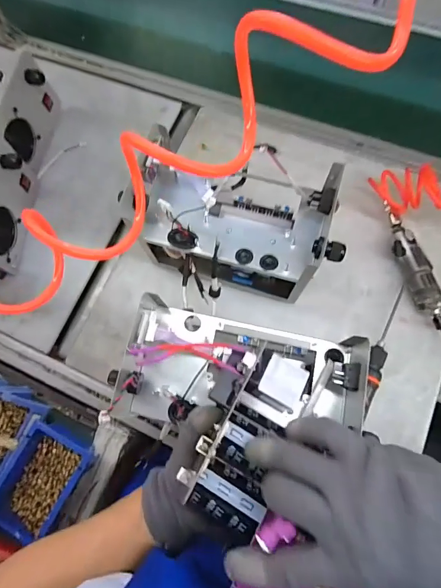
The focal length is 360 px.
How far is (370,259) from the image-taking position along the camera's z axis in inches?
26.53

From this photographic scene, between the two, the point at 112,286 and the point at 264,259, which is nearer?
the point at 264,259

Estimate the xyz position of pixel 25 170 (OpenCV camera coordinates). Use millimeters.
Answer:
(-384, -243, 693)

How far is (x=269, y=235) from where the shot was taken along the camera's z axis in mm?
548

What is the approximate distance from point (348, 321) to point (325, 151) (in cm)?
35.8

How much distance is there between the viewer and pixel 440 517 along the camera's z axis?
0.660 ft

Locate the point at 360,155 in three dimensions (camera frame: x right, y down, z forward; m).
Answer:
(0.281, -0.280, 0.731)

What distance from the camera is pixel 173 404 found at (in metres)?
0.488

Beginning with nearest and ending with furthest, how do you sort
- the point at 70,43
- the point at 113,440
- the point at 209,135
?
the point at 113,440 < the point at 209,135 < the point at 70,43

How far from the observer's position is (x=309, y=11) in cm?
88.6

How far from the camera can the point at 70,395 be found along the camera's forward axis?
2.097 feet

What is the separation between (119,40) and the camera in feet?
2.761

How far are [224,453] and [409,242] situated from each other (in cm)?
52.2

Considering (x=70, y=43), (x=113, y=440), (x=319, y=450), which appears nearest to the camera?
(x=319, y=450)

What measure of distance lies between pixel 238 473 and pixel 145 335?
0.692 feet

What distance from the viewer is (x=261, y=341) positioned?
56.9 cm

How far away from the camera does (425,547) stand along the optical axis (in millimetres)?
199

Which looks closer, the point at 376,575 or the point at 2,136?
the point at 376,575

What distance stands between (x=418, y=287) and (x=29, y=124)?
0.783 m

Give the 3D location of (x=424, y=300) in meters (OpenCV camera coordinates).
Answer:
(0.335, 0.010, 0.614)

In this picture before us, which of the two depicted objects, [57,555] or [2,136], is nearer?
[57,555]

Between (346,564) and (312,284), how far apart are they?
508 mm

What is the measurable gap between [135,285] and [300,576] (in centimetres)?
52.6
